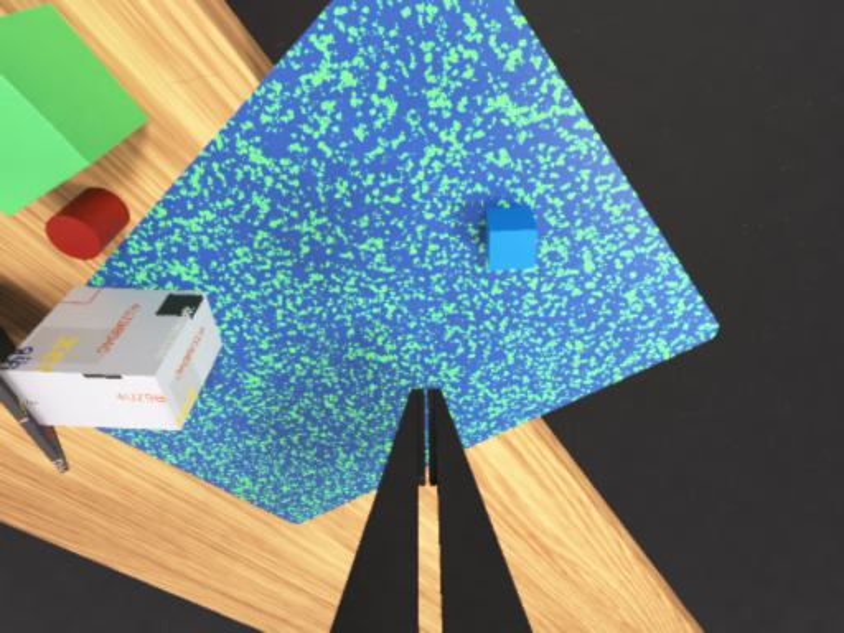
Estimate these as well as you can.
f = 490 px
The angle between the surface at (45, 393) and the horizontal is 0 degrees.
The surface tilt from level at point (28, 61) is 90 degrees.
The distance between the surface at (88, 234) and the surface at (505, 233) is 20.0 cm.
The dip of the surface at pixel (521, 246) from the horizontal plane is 0 degrees.
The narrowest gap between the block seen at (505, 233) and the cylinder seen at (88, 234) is 18.8 cm.
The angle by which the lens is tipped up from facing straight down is 41 degrees.
